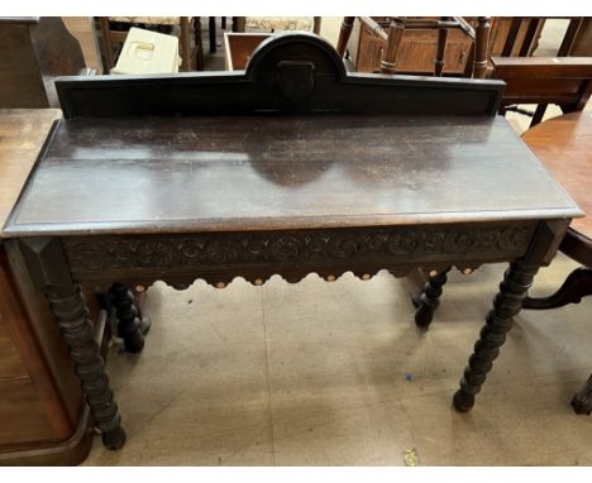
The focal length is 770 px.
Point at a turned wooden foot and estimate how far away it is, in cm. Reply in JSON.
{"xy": [76, 331], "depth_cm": 194.7}
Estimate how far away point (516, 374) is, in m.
2.589
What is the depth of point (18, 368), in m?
1.984
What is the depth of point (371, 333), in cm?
270.7
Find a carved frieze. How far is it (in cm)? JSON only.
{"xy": [300, 247], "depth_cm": 188.0}
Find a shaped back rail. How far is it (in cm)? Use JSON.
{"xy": [280, 90], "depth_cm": 207.3}
